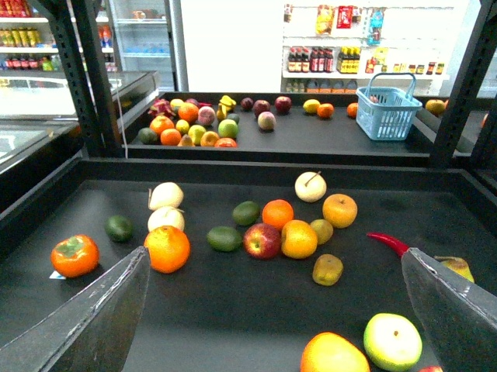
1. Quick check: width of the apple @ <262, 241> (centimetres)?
8.3 cm
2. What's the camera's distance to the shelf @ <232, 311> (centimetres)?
58.4 cm
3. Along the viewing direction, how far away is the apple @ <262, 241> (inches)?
26.6 in
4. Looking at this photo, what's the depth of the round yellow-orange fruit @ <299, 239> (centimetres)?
67.6 cm
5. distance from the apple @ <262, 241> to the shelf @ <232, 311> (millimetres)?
161 mm
